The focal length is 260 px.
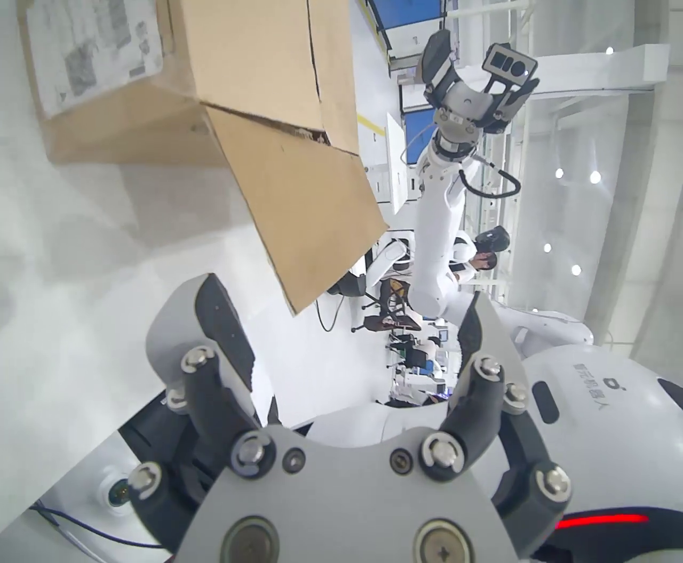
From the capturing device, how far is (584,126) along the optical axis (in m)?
4.639

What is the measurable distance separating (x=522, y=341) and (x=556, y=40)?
21.014ft

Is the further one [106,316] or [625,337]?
[625,337]

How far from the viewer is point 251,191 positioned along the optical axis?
0.144 meters

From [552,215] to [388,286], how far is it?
4949 mm

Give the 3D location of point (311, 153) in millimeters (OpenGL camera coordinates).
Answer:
(-33, 118, -231)

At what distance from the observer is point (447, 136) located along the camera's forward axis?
0.359 metres

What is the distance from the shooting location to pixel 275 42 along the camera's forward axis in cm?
16.9

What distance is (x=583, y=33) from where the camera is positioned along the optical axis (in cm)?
363.9

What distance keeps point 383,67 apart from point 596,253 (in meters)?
5.660

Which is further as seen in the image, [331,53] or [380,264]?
[380,264]

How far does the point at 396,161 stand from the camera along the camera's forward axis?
1.786 m

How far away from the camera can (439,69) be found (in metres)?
0.291

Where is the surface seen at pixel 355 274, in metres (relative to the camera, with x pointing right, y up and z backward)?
(0.059, 0.053, -2.002)

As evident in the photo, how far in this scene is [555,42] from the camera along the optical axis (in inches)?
154.90

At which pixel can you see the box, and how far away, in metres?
(256, 80), 0.153 metres

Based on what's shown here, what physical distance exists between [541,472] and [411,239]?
2.048 metres

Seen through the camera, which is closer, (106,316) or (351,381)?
(106,316)
